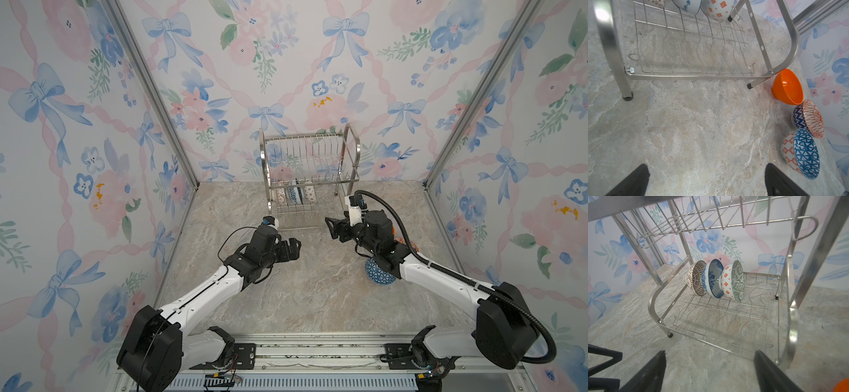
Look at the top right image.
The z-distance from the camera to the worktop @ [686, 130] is 231 millimetres.
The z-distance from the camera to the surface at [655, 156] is 190 millimetres.
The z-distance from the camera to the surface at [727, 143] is 276 millimetres.
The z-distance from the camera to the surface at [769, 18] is 590 millimetres.
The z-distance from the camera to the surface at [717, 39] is 357 millimetres.
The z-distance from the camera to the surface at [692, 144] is 230 millimetres.
